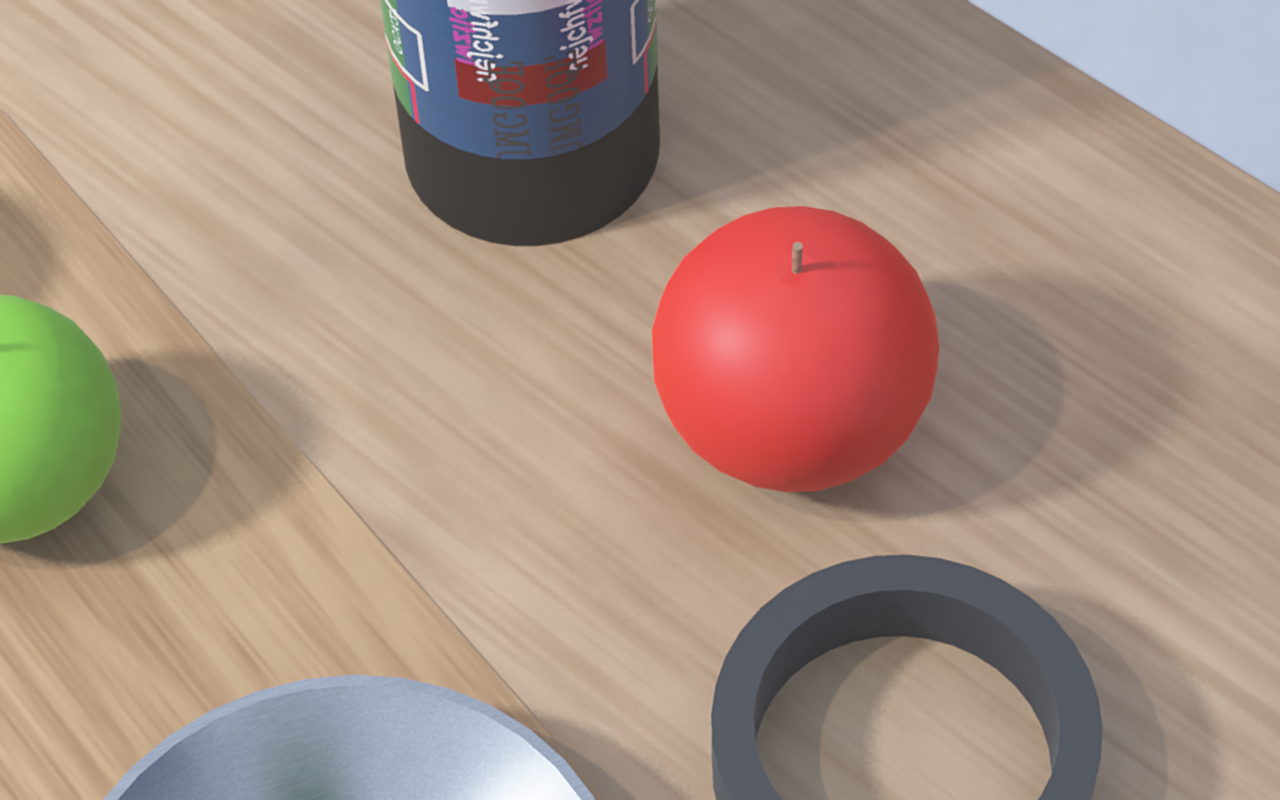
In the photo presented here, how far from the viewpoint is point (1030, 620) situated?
753 millimetres

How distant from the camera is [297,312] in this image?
2.767ft

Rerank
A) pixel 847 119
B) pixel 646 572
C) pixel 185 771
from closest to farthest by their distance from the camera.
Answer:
pixel 185 771 < pixel 646 572 < pixel 847 119

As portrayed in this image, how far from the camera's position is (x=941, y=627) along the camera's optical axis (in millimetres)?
771

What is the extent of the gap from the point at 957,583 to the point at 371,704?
0.15 metres

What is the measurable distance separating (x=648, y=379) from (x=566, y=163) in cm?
6.4

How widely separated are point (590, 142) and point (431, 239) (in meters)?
0.06

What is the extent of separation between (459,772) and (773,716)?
0.08m

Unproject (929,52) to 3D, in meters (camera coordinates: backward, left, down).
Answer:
(-0.892, -0.087, -0.104)

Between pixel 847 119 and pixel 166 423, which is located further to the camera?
pixel 847 119

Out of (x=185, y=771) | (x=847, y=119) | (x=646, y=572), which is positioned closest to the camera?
(x=185, y=771)

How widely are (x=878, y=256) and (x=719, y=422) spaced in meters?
0.06

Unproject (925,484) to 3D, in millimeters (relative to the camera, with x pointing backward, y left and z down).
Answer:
(-805, -78, 23)

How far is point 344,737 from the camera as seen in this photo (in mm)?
748

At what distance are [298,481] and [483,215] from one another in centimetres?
9.6

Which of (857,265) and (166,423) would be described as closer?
(857,265)

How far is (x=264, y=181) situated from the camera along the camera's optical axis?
87.0cm

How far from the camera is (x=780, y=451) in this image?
2.500ft

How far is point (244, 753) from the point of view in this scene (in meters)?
0.74

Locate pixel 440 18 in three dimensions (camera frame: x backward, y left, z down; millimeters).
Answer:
(-780, 52, -100)

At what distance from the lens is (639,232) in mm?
856

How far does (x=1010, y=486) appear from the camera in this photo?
80.4cm

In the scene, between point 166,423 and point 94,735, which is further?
point 166,423
